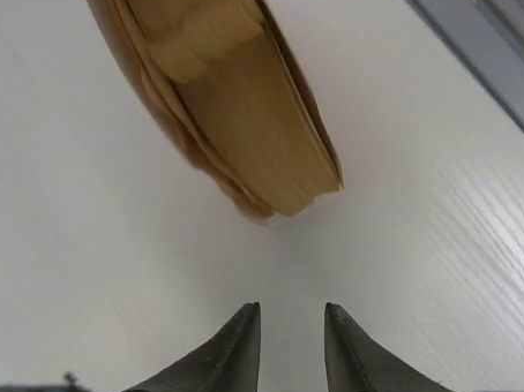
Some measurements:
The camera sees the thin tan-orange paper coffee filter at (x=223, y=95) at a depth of 19 centimeters.
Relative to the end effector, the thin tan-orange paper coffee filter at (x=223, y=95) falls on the left.
